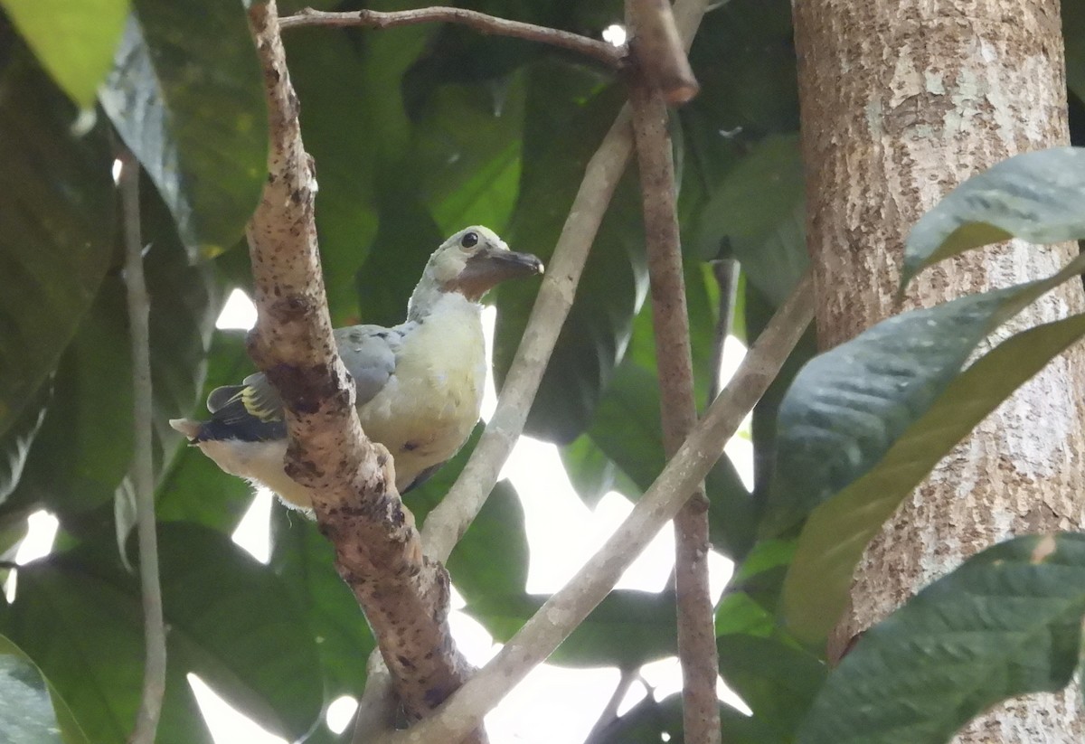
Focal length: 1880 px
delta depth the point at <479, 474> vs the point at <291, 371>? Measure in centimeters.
19.1
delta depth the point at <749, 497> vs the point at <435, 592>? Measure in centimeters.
23.1
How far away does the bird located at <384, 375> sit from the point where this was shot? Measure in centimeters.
105.0
